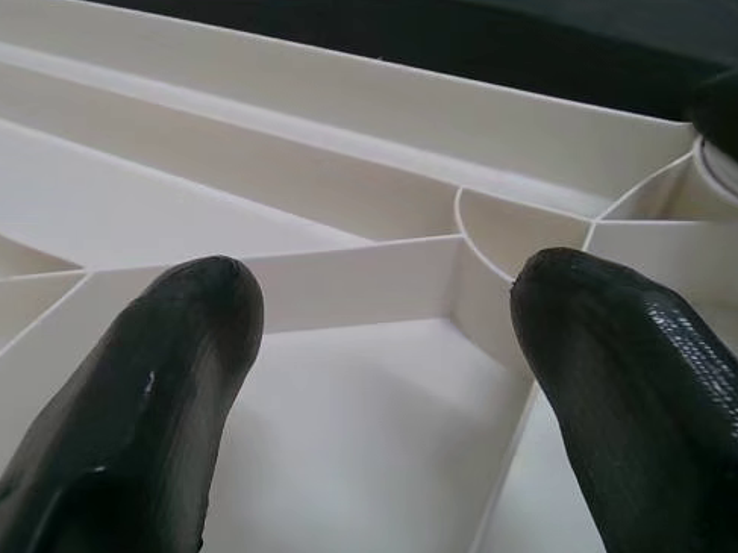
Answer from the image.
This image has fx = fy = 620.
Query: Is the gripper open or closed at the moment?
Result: It's open
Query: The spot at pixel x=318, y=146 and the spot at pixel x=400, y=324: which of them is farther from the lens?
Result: spot at pixel x=318, y=146
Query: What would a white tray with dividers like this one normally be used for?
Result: Holding and sorting items
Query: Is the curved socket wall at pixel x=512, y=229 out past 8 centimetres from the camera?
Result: Yes
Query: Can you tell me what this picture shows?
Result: Two dark, rounded gripper fingers reach over a white tray split into compartments by thin straight and curved walls, with a dark area beyond it.
